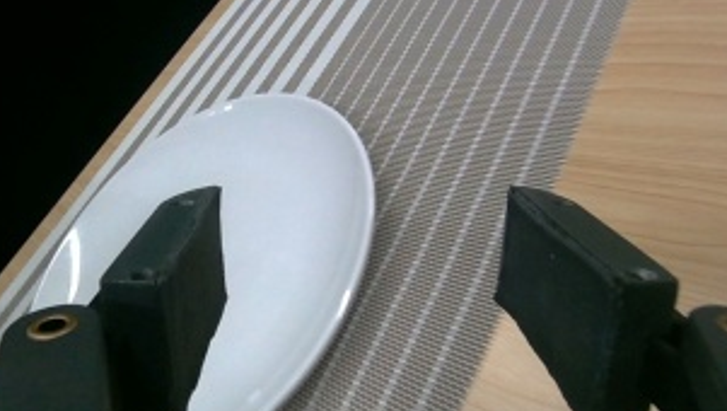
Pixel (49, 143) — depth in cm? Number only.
51.9
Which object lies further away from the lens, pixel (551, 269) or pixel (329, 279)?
pixel (329, 279)
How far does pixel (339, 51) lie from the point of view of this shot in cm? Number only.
31.5
